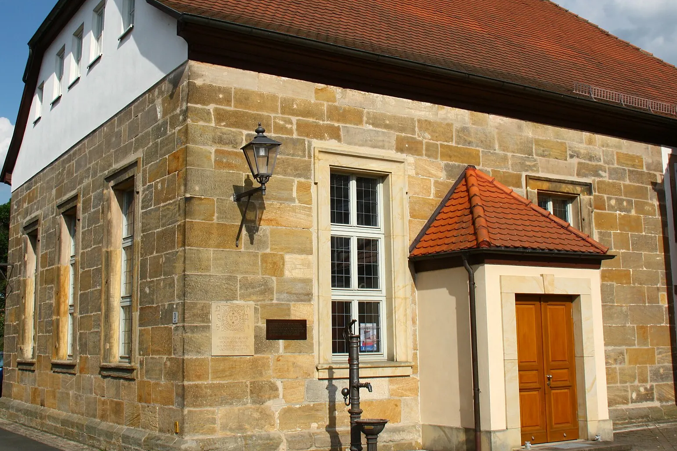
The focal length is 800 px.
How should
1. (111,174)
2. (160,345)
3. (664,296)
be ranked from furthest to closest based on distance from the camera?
(664,296)
(111,174)
(160,345)

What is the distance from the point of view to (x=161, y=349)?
10.1m

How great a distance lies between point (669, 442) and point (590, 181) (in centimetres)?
464

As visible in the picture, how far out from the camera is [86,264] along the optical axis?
13.2 m

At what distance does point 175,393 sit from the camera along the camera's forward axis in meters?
9.68

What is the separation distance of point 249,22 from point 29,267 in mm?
9802

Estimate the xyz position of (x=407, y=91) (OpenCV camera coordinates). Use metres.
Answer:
(1.04, -2.01, 11.98)

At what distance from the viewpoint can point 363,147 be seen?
1143 cm

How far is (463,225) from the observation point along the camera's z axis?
36.2 ft

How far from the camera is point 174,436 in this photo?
9.60 meters

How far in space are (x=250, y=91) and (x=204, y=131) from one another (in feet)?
2.96

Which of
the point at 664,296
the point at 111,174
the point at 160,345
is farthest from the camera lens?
the point at 664,296

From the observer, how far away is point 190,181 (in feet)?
32.5

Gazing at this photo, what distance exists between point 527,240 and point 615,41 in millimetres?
10409

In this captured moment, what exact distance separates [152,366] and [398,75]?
538cm

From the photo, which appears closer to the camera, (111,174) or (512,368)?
(512,368)

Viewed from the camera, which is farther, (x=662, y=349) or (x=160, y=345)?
(x=662, y=349)

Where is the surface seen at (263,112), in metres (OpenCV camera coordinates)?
(-1.00, -1.50, 10.60)

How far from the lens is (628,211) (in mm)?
14544

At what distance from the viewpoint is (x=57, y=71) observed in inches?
649

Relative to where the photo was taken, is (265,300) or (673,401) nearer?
(265,300)

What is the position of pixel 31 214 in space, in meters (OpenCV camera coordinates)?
(-6.57, -0.24, 17.11)

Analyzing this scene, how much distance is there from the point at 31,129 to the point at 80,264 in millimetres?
5901
